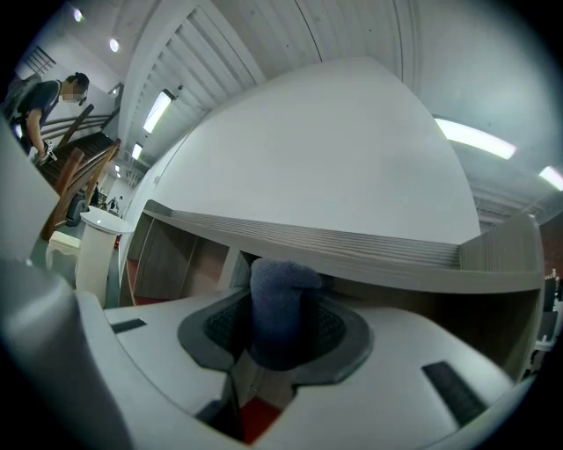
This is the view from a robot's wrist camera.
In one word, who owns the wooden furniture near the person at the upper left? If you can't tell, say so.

Unknown

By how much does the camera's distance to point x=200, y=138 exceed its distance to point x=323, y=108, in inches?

Around 20.6 inches deeper.

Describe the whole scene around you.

You are in a large indoor space with a white ribbed ceiling and bright strip lights, seen through a wide fisheye lens. Your gripper is holding a dark blue, soft-looking item in front of a grey wood-grain shelf unit with a big white surface above it. At the upper left, a person in a dark shirt leans over near some wooden furniture.

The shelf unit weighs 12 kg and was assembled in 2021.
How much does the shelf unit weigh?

The shelf unit weighs 12 kg.

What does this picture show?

It shows your gripper holding a dark blue, fuzzy item in front of a grey wood-grain shelf unit, with a person leaning over in the background.

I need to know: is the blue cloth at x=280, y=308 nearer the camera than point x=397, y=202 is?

Yes.

